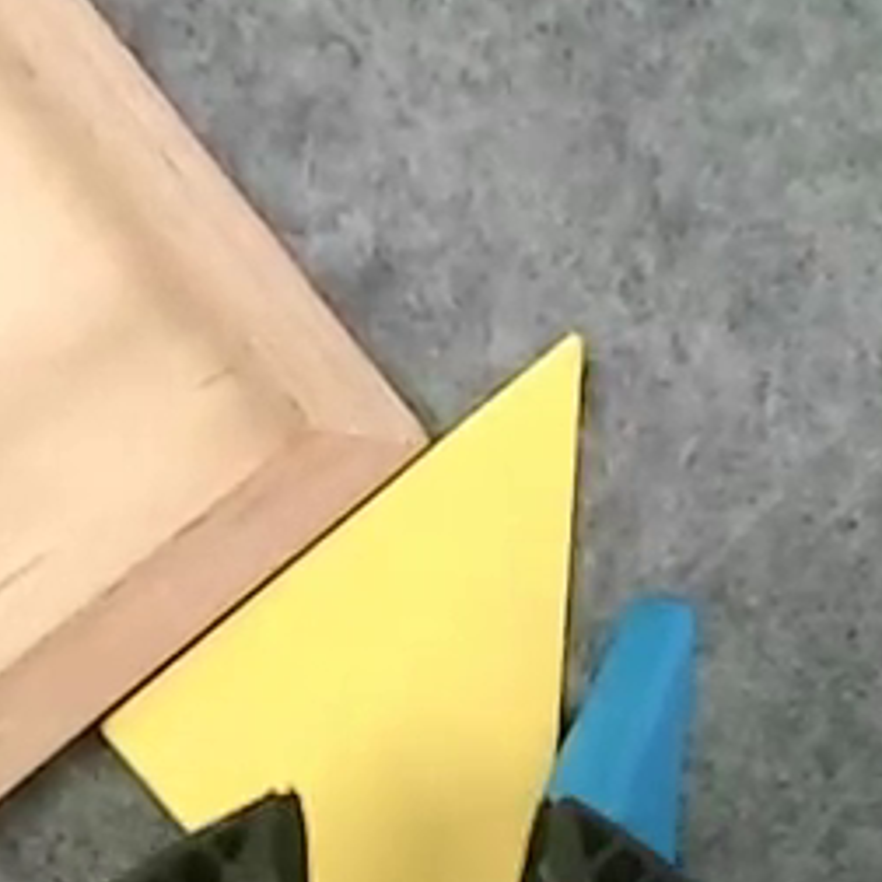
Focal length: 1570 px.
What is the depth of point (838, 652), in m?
0.194
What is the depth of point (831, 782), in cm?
19.2
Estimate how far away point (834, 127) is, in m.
0.204
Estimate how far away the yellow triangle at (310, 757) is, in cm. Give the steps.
Physical span ~ 4.7 cm
Endpoints: (112, 745), (546, 773)
Apparent span = sqrt((546 - 112)**2 + (773 - 745)**2) = 435 px
Distance from the camera = focal length * physical span / apparent span = 1570 * 4.7 / 435 = 17.0 cm
